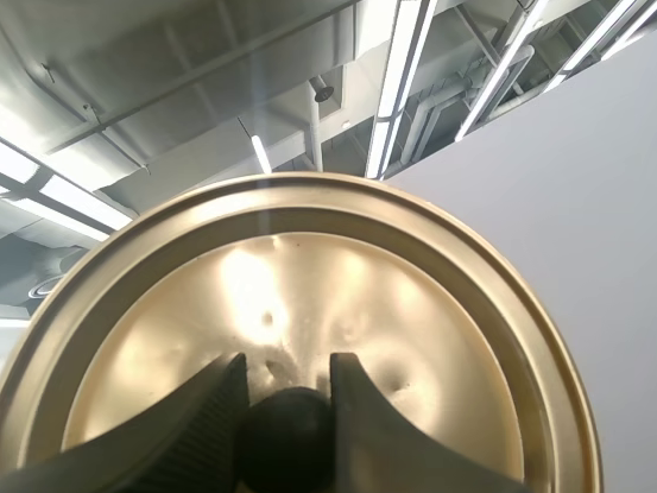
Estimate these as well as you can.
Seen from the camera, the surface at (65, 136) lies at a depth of 206 cm.
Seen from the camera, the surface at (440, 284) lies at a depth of 15 cm.
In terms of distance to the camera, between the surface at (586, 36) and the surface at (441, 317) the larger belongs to the surface at (586, 36).
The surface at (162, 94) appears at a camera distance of 212 cm.
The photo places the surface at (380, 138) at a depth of 357 cm.
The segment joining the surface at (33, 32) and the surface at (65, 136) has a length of 57 cm.
